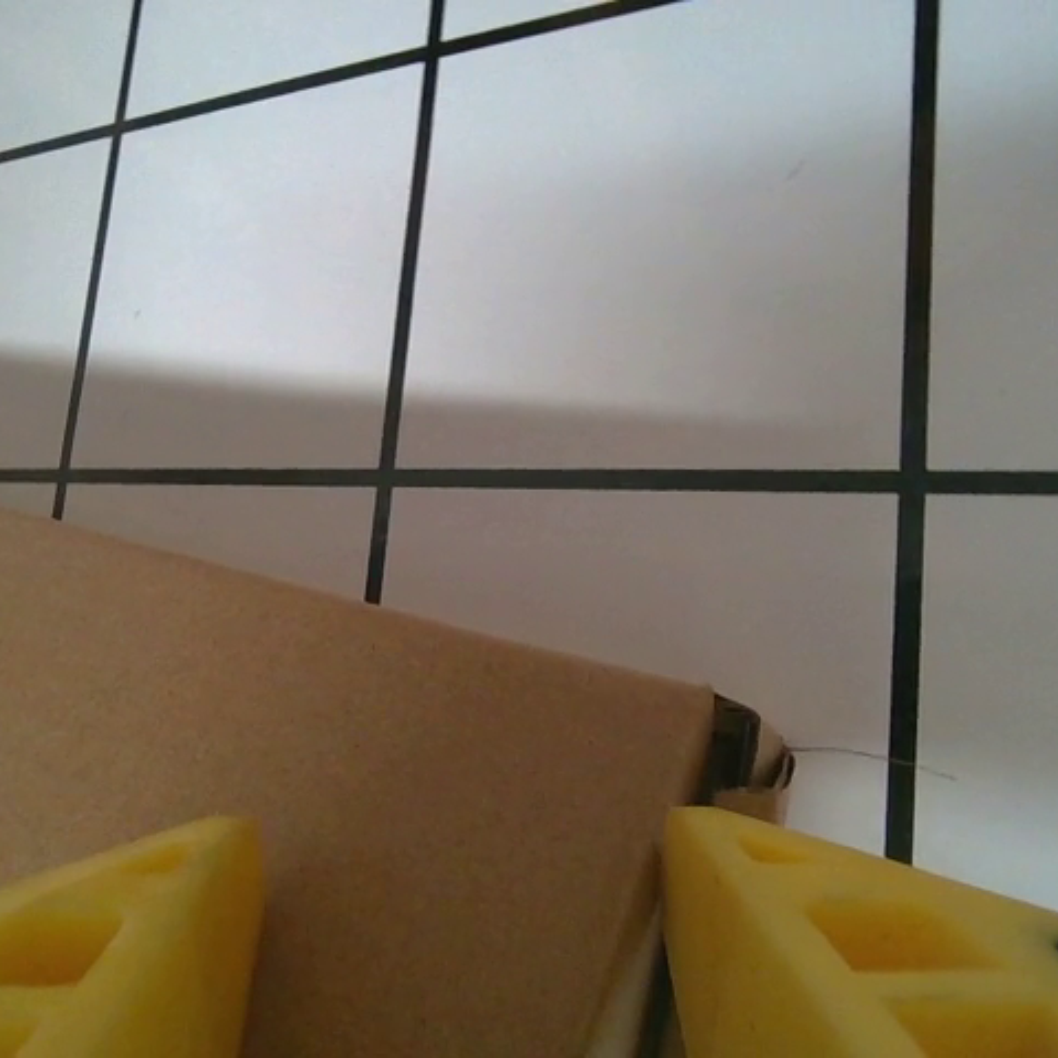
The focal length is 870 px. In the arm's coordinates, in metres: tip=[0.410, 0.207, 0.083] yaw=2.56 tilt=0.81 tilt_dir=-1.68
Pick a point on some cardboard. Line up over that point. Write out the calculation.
Cardboard: pixel (455, 821)
Where the gripper would land: (470, 855)
Gap right in the image ≈ -0.004 m
Gap up in the image ≈ 0.004 m
Image right, in the arm's axes = (cos(yaw), sin(yaw)) = (cos(2.56), sin(2.56)) = (-0.836, 0.549)
Image up, in the arm's axes = (-sin(yaw), cos(yaw)) = (-0.549, -0.836)
Move = gap right × image right + gap up × image up = -0.004 × (-0.836, 0.549) + 0.004 × (-0.549, -0.836) = (0.001, -0.006) m
Goal = tip + move = (0.410, 0.207) + (0.001, -0.006) = (0.411, 0.201) m
Distance to move = √(0.001² + (-0.006)²) = 0.006 m
Lined up before the move (within 0.02 m)? 0.006 < 0.02, so yes
